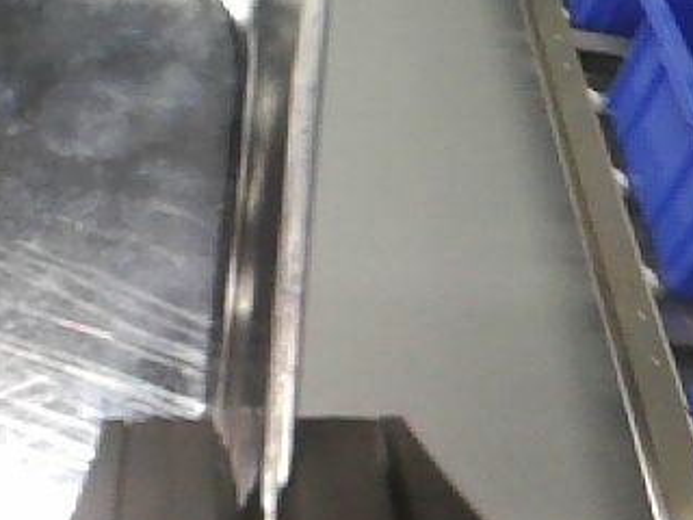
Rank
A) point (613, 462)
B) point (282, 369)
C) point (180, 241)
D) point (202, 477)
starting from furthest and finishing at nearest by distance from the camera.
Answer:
point (613, 462) > point (180, 241) > point (282, 369) > point (202, 477)

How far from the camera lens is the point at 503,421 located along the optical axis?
1256 millimetres

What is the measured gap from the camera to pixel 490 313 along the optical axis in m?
1.354

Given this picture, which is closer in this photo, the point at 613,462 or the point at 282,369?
the point at 282,369

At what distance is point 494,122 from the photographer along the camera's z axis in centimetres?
162.9

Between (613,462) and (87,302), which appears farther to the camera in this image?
(613,462)

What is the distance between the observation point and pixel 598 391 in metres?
1.305

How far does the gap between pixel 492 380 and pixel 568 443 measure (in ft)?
0.358

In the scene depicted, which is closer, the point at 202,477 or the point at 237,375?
the point at 202,477

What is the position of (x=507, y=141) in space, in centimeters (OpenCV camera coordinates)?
(23.3, -17.3, 158.6)

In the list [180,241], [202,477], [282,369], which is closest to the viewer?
[202,477]

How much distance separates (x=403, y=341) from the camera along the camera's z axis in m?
1.366

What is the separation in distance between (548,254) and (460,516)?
1.373 m

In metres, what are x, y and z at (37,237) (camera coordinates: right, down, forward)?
(-0.053, -0.004, 0.180)

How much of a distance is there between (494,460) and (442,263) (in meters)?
0.282

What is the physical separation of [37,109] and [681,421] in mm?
912

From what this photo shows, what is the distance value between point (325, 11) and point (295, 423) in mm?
113

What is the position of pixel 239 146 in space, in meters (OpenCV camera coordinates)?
(-0.020, -0.021, 0.196)

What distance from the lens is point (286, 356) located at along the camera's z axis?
14.5cm

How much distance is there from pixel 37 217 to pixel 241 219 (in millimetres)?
35

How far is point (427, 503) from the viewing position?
100 millimetres

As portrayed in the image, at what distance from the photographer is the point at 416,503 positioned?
0.329ft

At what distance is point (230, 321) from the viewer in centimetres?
18.5
